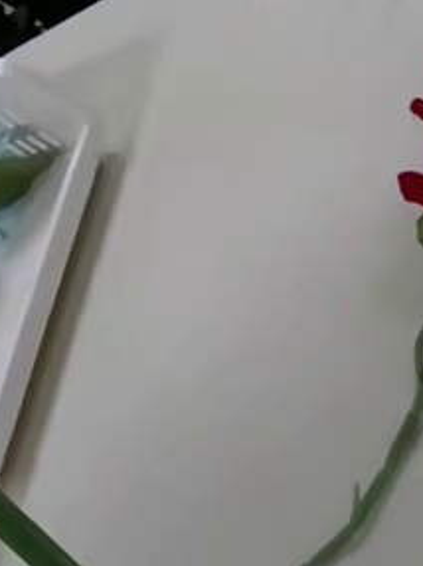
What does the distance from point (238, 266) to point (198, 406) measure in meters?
0.091

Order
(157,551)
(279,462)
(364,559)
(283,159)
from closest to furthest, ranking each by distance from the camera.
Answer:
(364,559)
(279,462)
(157,551)
(283,159)

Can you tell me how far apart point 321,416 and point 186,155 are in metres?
0.258

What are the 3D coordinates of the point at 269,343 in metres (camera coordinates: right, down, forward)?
(0.033, 0.035, 0.442)

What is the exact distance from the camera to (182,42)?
0.649 metres

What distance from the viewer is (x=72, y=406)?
0.582 m

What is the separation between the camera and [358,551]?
1.147 ft

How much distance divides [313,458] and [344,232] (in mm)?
124

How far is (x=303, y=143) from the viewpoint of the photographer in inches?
19.07

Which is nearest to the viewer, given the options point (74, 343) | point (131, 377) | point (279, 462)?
point (279, 462)

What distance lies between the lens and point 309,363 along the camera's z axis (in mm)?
415

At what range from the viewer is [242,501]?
41.5 centimetres

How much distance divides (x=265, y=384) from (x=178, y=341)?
94mm

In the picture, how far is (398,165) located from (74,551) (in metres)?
0.325

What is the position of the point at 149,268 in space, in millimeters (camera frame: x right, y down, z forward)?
(-46, -10, 569)

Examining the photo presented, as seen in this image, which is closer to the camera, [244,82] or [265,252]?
[265,252]

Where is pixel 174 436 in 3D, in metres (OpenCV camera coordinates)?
(-0.023, 0.095, 0.479)

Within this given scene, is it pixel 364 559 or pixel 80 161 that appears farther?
pixel 80 161

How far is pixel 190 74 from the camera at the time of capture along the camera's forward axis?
622 millimetres

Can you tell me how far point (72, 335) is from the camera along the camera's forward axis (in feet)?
2.034

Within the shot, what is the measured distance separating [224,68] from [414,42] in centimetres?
17.8

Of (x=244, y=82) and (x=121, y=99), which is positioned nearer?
(x=244, y=82)

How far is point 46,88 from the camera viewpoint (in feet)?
2.081
